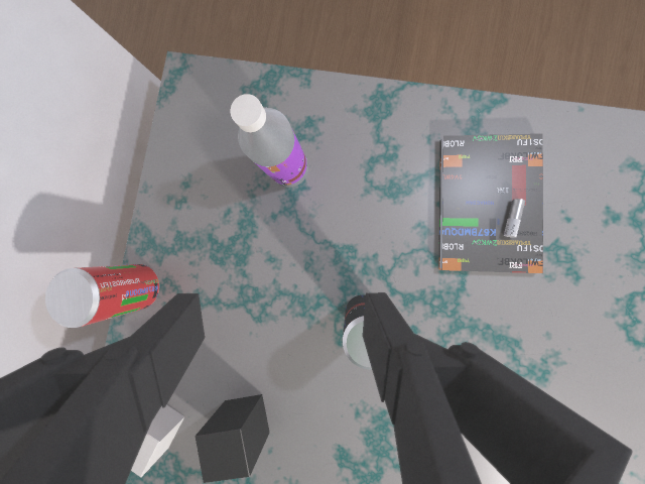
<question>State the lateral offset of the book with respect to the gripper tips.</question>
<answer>10.1 inches right</answer>
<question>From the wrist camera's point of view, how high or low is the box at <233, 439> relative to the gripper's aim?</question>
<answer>10.7 inches down</answer>
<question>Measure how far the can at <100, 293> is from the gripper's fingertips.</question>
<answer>13.4 inches</answer>
